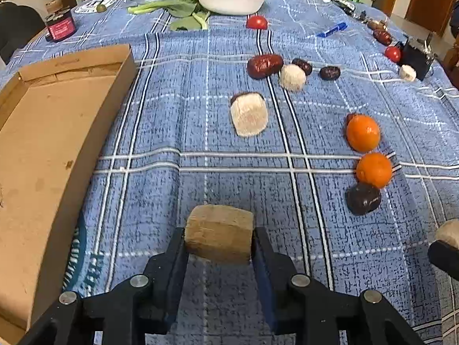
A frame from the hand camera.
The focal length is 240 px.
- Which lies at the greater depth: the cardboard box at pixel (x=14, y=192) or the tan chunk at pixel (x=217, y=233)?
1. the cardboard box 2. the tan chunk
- 1
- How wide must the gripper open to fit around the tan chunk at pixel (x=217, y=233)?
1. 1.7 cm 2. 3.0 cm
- 2
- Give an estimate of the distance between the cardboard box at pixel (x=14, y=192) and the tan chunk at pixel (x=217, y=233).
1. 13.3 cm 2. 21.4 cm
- 2
